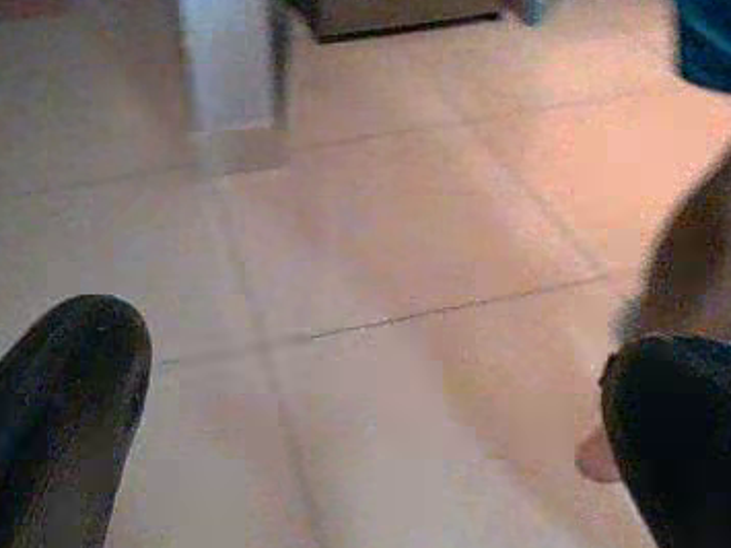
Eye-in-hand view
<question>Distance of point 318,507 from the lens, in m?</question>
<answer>0.930m.</answer>
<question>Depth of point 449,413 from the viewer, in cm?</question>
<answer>That's 103.7cm.</answer>
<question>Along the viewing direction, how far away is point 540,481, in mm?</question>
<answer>The camera is 960mm from point 540,481.</answer>
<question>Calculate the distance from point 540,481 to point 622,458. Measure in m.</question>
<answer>The distance is about 0.883m.</answer>
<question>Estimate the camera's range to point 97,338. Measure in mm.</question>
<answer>Maybe 94mm.</answer>
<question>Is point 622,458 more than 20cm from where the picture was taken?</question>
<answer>No</answer>
